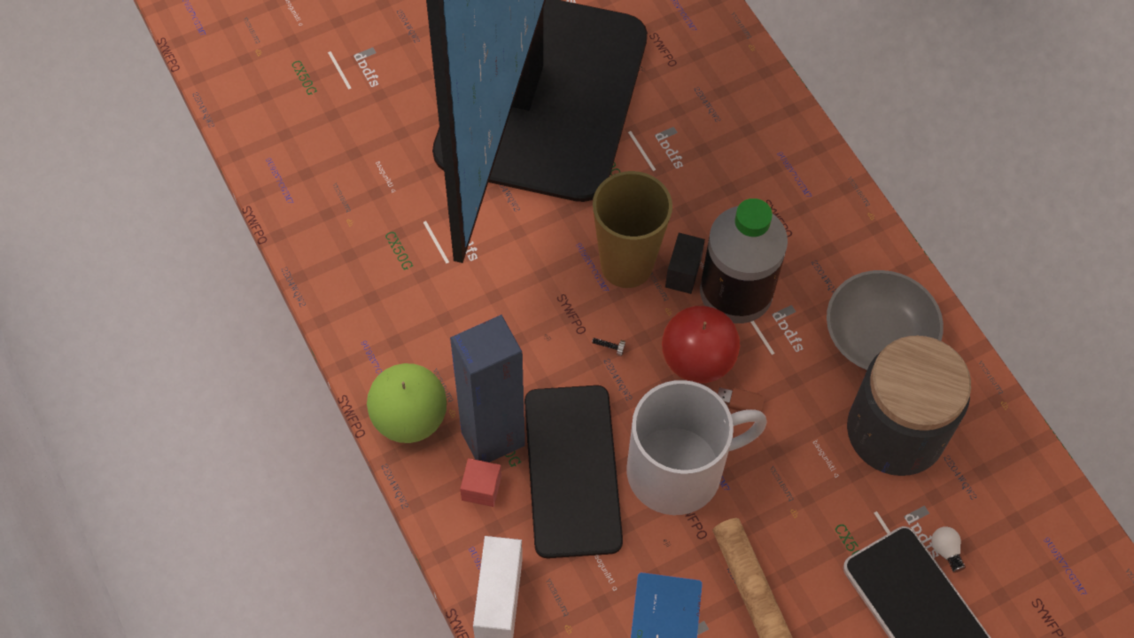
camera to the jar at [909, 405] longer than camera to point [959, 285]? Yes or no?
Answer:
No
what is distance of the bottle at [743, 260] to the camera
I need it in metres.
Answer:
1.35 m
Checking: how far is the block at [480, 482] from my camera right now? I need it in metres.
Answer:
1.33 m
